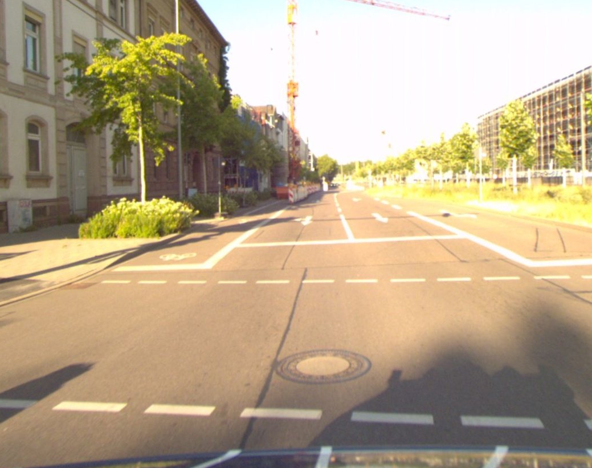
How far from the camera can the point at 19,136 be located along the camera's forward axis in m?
17.5

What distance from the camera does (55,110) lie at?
1968 cm

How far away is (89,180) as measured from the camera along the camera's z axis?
23329 millimetres

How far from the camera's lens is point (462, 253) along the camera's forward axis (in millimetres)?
10902

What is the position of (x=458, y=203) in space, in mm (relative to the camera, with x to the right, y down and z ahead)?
(8448, -1610, 26231)

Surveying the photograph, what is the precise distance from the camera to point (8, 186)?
17042 millimetres

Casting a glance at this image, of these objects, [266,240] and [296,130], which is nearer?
[266,240]

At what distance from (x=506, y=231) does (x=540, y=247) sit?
3175 millimetres

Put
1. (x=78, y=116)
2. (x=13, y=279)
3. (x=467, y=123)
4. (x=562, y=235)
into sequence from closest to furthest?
(x=13, y=279)
(x=562, y=235)
(x=78, y=116)
(x=467, y=123)

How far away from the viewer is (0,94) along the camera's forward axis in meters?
16.5

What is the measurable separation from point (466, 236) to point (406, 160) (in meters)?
53.6

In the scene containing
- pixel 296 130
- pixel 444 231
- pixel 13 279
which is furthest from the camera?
pixel 296 130

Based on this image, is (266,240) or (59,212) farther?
(59,212)

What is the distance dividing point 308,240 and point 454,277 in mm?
6487

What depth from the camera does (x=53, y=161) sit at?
19769 mm

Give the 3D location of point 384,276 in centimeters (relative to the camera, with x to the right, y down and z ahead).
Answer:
(157, 71, 906)

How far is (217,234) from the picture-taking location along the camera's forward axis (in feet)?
57.9

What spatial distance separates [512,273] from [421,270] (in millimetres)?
1568

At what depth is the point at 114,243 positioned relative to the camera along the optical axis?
14783 mm

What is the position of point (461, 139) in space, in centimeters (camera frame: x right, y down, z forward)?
(1201, -682, 3618)

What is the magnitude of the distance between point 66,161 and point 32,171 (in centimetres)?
221

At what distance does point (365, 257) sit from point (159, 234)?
24.7 feet

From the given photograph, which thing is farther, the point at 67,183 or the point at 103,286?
the point at 67,183
